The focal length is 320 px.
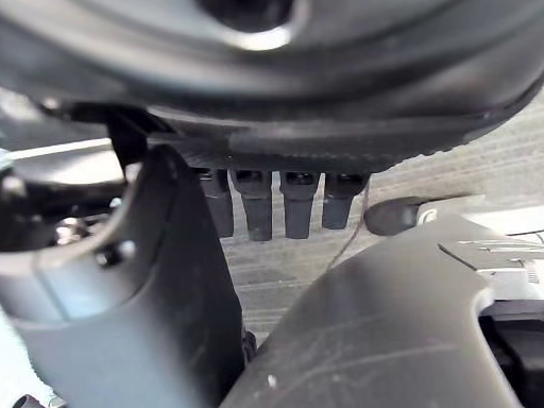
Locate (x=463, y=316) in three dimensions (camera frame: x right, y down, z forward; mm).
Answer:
(39, 23, 64)

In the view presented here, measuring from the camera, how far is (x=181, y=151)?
0.243ft

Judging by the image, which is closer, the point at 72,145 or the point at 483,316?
the point at 72,145

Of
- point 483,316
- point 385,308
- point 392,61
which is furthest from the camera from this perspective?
point 483,316

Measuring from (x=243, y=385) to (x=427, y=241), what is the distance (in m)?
0.12

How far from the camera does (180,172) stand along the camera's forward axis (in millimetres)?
62

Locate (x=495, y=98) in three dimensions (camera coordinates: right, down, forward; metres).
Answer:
(0.042, -0.020, 0.057)

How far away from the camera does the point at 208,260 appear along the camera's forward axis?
65mm

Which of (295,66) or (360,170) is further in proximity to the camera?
(360,170)

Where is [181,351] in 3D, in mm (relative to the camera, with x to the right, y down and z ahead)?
(-16, 26, 58)

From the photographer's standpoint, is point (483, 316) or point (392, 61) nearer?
point (392, 61)

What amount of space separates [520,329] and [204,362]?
82mm

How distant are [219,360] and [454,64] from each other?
0.07m

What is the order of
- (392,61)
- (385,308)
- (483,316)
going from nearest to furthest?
(392,61)
(385,308)
(483,316)

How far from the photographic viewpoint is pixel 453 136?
6.6 centimetres

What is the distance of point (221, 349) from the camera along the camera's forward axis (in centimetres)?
6.6

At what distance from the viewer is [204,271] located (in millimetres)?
63

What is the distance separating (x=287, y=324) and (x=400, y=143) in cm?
4.9

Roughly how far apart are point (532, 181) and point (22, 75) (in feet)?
2.22

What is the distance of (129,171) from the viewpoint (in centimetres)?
5.6

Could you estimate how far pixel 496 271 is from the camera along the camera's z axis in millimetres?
112

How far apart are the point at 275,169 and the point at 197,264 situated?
43mm

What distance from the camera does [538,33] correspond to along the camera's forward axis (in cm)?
4.9
